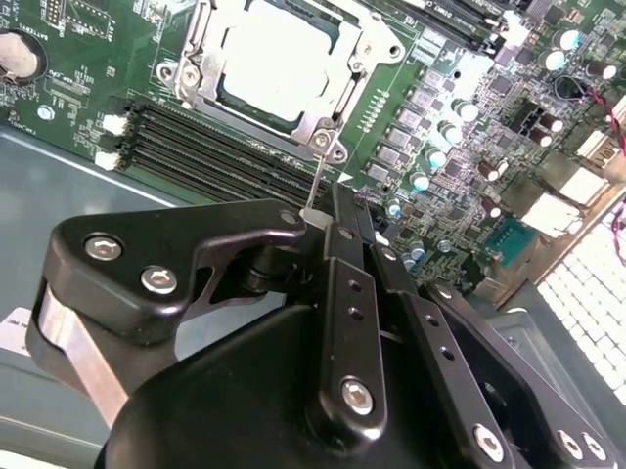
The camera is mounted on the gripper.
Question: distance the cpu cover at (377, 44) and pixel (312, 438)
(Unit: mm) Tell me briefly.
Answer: 167 millimetres

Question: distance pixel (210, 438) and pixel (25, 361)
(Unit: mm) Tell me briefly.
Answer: 97 millimetres

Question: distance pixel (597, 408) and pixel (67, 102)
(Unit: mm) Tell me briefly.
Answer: 274 millimetres

